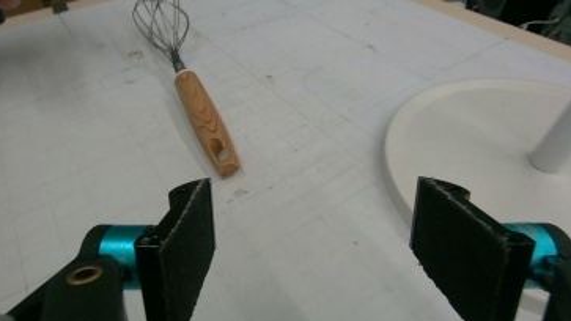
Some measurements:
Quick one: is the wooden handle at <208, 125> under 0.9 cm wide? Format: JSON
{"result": false}
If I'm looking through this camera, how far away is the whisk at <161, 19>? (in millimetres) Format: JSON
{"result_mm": 429}
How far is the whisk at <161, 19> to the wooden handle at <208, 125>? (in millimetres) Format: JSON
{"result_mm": 260}
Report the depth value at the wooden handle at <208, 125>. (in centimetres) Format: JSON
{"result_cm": 25.4}
